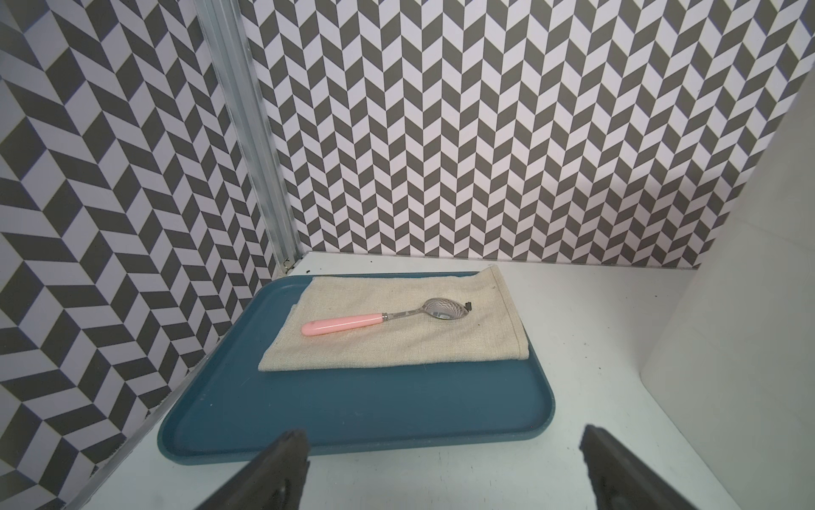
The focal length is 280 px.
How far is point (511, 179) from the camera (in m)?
0.449
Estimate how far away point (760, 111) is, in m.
0.385
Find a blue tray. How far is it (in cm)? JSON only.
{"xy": [361, 409], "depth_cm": 24.5}
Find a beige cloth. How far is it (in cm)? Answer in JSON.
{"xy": [417, 338], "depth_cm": 29.6}
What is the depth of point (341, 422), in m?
0.236
